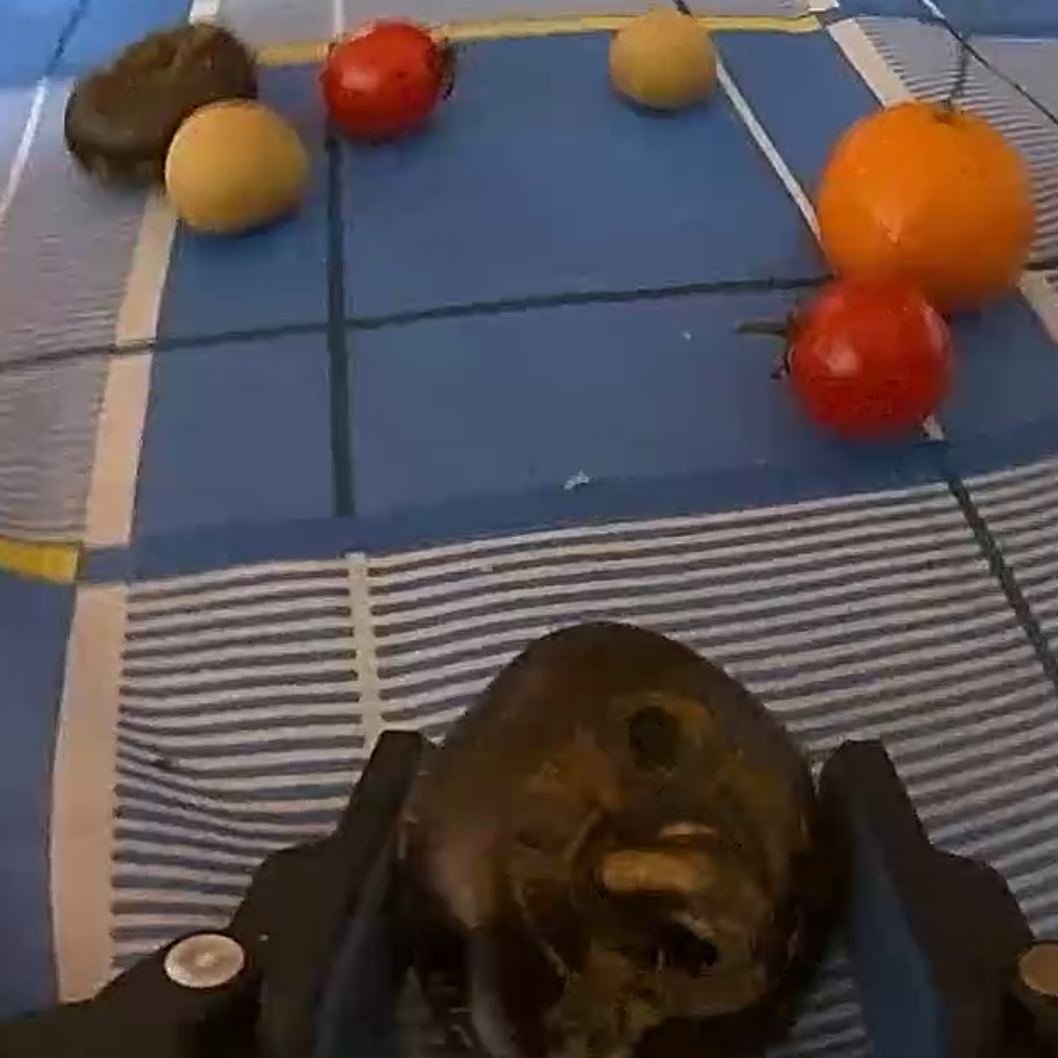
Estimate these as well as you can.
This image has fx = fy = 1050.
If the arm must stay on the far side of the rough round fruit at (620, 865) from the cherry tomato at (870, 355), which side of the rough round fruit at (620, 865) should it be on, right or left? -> left
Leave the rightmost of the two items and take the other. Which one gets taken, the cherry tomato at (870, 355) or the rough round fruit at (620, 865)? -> the rough round fruit
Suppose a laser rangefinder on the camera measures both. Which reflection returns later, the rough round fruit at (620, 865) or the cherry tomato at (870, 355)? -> the cherry tomato
